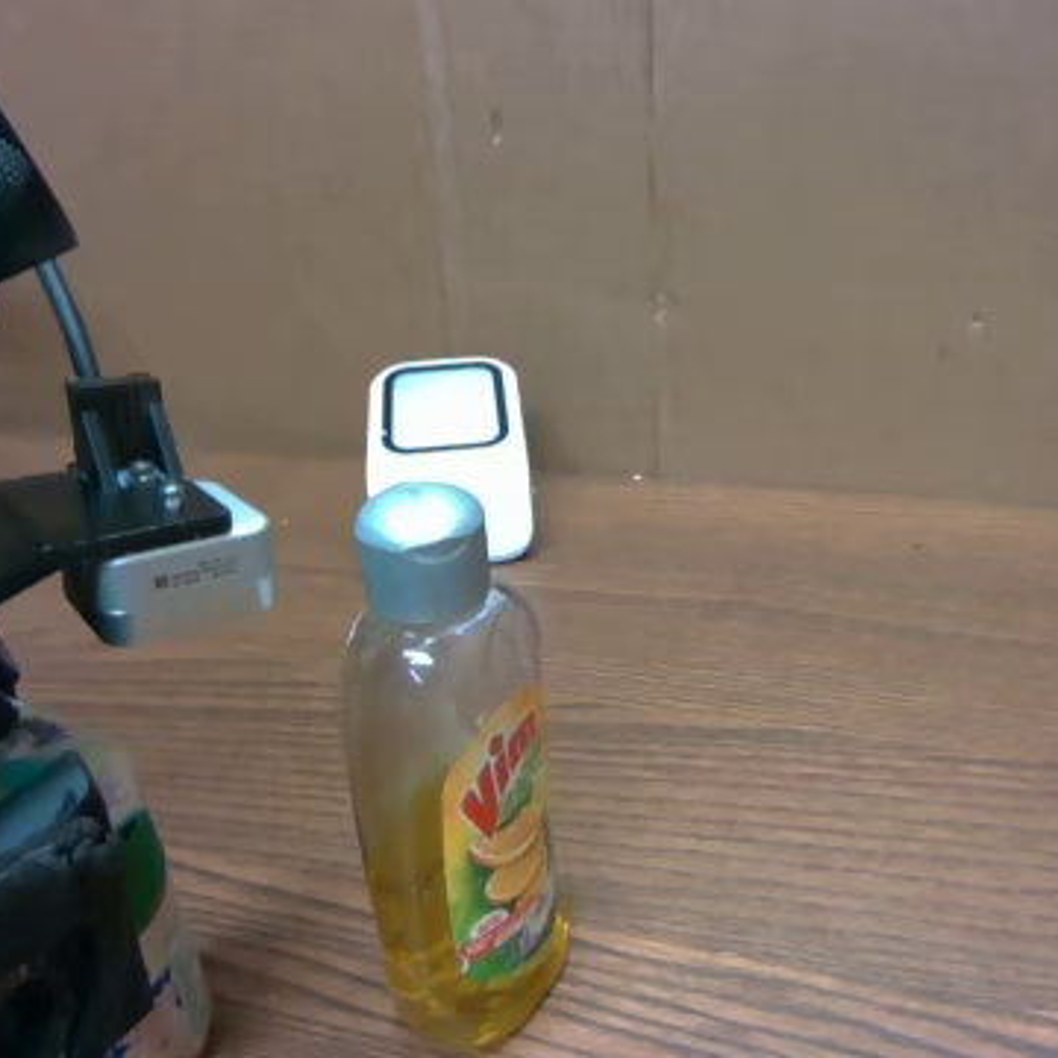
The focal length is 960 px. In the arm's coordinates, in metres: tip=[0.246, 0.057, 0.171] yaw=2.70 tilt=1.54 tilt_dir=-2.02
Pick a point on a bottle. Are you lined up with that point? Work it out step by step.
Bottle: at (445, 721)
Spot straight below the gripper: below the image
Gap right in the image ≈ -0.049 m
Gap up in the image ≈ 0.118 m
Image right, in the arm's axes = (cos(yaw), sin(yaw)) = (cos(2.70), sin(2.70)) = (-0.904, 0.427)
Image up, in the arm's axes = (-sin(yaw), cos(yaw)) = (-0.427, -0.904)
Move = gap right · image right + gap up · image up = -0.049 · (-0.904, 0.427) + 0.118 · (-0.427, -0.904) = (-0.006, -0.128) m
Goal = tip + move = (0.246, 0.057) + (-0.006, -0.128) = (0.240, -0.071) m
Length of the move = √((-0.006)² + (-0.128)²) = 0.128 m
Lined up (within 0.02 m)? 0.128 ≥ 0.02, so no
